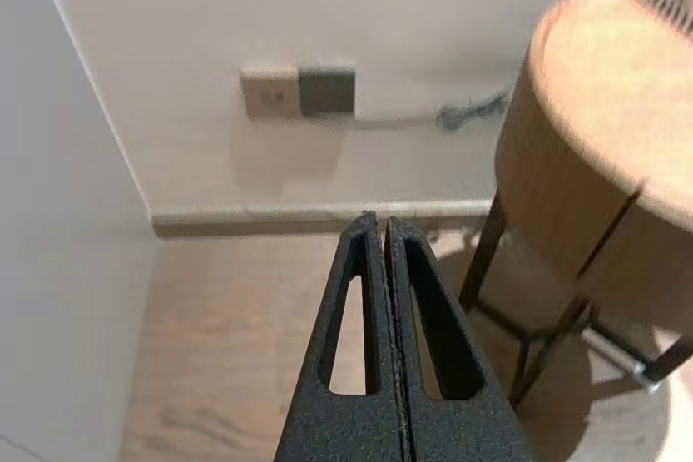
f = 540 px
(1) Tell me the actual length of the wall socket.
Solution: approx. 172 millimeters
